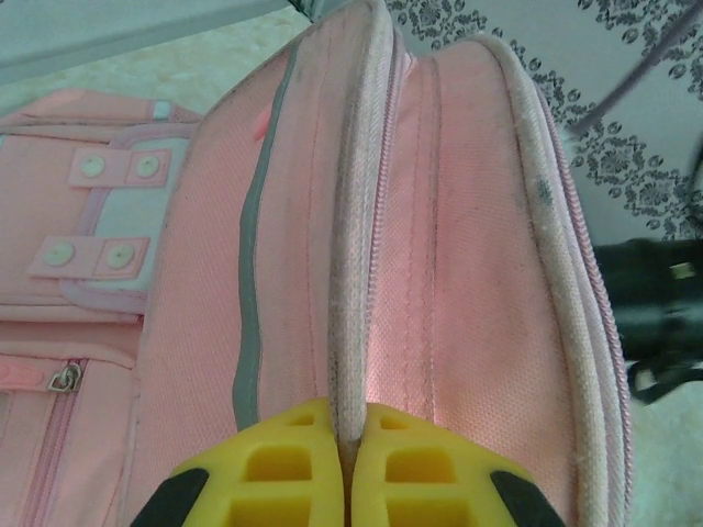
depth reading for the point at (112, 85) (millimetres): 402
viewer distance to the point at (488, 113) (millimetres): 119
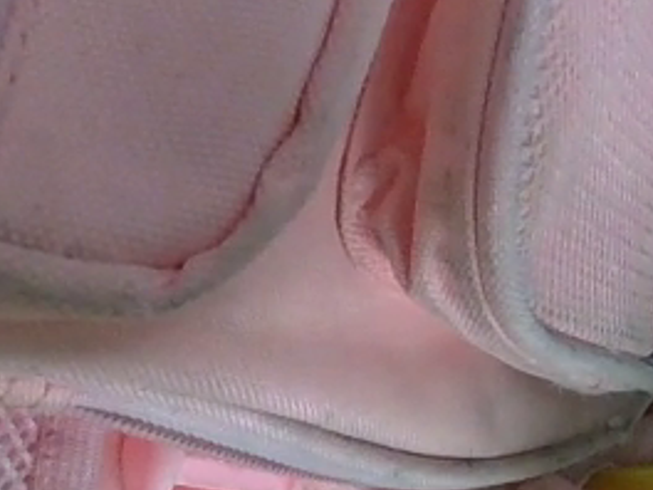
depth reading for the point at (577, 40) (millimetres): 135
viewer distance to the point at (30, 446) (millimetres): 127
